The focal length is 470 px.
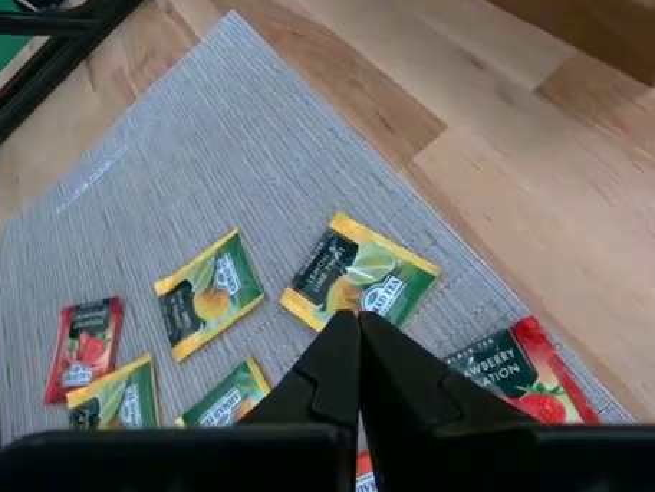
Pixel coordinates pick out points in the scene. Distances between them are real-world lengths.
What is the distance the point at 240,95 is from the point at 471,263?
0.809ft

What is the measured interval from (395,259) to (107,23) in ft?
1.66

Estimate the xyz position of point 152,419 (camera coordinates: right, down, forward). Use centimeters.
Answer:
(-10.9, 10.8, 28.5)

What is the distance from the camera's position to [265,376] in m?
0.26

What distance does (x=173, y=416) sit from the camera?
0.28 m

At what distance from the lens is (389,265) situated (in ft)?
0.83

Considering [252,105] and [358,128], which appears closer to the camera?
[358,128]

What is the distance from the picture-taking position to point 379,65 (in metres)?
0.32

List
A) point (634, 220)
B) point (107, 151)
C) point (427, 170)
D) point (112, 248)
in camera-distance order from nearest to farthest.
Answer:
point (634, 220) → point (427, 170) → point (112, 248) → point (107, 151)

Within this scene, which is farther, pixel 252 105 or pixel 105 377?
pixel 252 105

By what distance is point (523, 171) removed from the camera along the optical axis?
0.798ft

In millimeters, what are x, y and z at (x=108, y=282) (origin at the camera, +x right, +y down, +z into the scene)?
(-175, 29, 365)

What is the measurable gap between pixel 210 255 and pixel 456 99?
0.19 metres

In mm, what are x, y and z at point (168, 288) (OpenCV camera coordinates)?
(-113, 30, 327)

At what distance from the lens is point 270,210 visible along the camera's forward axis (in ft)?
1.03

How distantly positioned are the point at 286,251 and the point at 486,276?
0.12m

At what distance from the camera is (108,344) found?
0.33 metres

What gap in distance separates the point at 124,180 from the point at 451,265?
30.9 cm

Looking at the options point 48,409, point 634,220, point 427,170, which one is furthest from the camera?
point 48,409

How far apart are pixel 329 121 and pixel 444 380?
0.28 metres

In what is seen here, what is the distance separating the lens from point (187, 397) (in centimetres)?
28.2

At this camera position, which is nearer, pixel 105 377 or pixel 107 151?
pixel 105 377

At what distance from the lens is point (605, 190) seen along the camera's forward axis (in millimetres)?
221
